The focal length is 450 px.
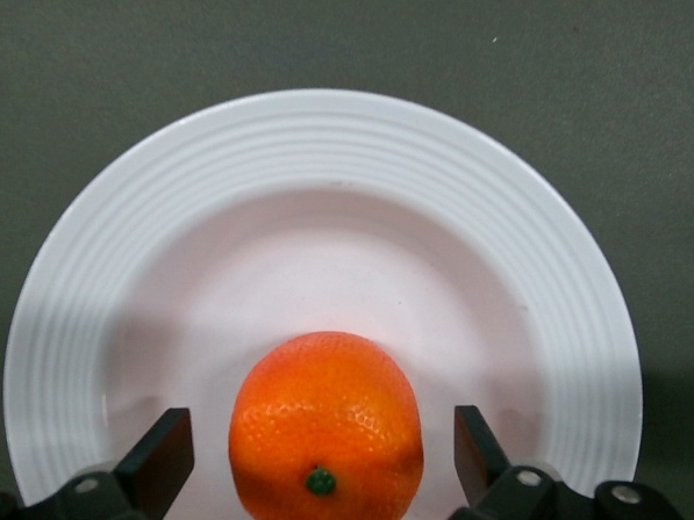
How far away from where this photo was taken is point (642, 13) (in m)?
0.174

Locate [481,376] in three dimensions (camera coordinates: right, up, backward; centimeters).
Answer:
(5.2, -4.5, -17.2)

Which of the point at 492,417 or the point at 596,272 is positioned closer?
the point at 596,272

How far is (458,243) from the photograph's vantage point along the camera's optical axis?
0.161m

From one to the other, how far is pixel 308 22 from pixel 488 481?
17.3 cm

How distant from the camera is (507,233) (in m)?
0.155

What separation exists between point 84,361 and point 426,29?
7.11 inches

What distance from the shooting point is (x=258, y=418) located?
136mm

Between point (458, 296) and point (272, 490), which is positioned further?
point (458, 296)

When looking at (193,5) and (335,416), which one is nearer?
(335,416)

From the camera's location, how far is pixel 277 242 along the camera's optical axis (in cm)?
17.3

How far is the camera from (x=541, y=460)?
16.3cm

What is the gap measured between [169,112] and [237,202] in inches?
2.27

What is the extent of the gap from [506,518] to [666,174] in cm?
15.8

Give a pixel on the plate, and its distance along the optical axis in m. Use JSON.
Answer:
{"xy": [326, 167], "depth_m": 0.157}

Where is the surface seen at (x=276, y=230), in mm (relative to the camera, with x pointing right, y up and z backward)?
(-27, 11, -171)

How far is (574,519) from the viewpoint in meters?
0.097

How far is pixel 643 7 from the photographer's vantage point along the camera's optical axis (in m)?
0.174
